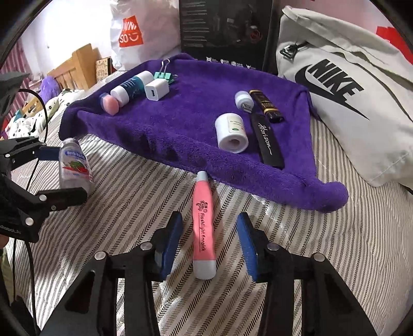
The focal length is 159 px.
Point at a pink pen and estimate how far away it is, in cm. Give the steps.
Position in the image: (203, 222)
Endpoints: (193, 225), (213, 224)
Size in pixels = √((213 − 193)² + (225 − 224)²) = 20 px
True size ≈ 1.5 cm
Distance from the camera = focal length × true size / size in pixels = 159 × 1.5 / 20 = 11.9 cm
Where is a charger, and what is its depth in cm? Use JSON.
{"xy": [156, 89], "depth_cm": 20.2}
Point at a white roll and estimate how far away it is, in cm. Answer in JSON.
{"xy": [231, 132], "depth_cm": 13.7}
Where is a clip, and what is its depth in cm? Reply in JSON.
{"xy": [163, 75], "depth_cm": 24.0}
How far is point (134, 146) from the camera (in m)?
0.153
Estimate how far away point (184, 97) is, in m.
0.221
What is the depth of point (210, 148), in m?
0.117
